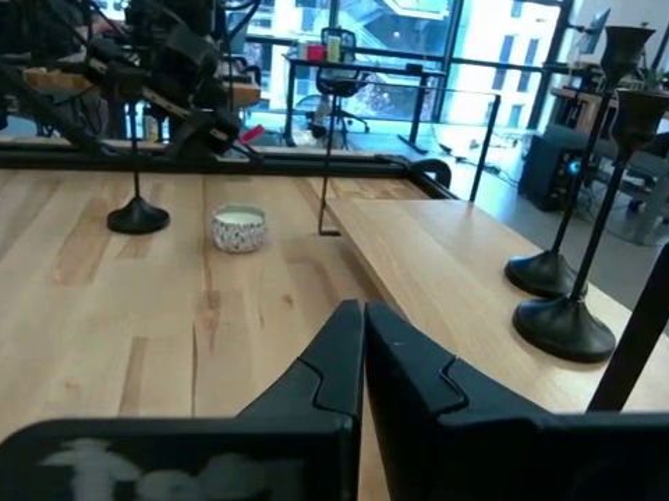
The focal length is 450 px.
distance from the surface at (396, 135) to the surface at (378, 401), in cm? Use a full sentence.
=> A string stretched from the surface at (396, 135) to the surface at (378, 401) would measure 431.2 centimetres.
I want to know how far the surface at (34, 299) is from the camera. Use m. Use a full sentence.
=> The depth of the surface at (34, 299) is 0.372 metres.
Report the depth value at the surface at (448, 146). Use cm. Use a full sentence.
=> The surface at (448, 146) is at a depth of 426.3 centimetres.
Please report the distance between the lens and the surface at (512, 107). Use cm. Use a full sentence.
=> Seen from the camera, the surface at (512, 107) lies at a depth of 445.2 centimetres.
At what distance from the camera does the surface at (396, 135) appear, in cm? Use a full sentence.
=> The camera sees the surface at (396, 135) at a depth of 422.0 centimetres.
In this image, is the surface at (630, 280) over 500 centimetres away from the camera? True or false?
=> False
